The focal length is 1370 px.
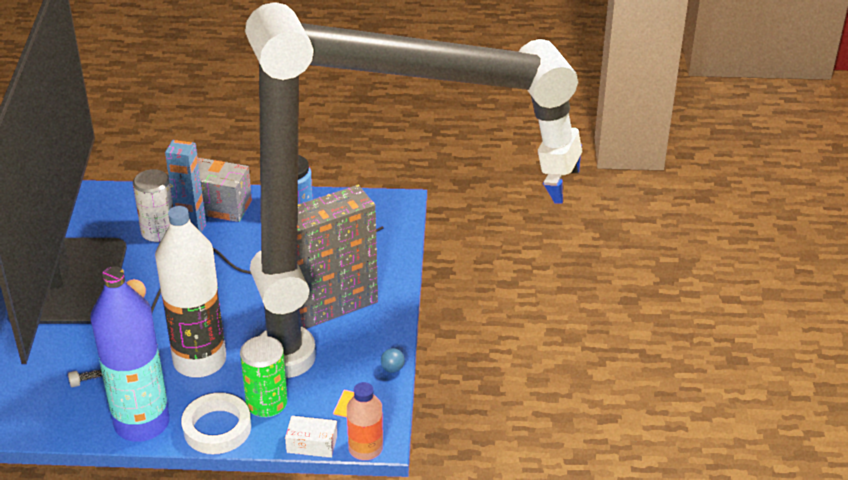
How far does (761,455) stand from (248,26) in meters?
1.668

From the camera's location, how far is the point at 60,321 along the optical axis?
2336 millimetres

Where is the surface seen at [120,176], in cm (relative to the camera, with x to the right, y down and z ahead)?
(-83.3, -17.4, 377.1)

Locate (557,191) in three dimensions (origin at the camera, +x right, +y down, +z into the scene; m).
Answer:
(0.214, -0.078, 2.203)

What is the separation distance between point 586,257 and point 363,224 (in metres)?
1.362

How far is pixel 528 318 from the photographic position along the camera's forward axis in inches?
131.53

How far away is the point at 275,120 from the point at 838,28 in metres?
2.555

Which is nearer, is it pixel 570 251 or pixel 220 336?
pixel 220 336

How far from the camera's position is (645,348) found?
10.703ft

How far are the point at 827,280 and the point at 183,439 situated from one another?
191.5cm

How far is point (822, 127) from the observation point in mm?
3950

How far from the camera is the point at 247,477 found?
296.0 cm

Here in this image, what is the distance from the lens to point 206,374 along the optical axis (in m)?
2.247

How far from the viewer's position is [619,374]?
10.488ft

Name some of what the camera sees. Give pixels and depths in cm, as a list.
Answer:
- box [311,436]: 210.1 cm

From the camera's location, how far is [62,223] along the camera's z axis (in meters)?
2.350

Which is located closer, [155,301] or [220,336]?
[220,336]
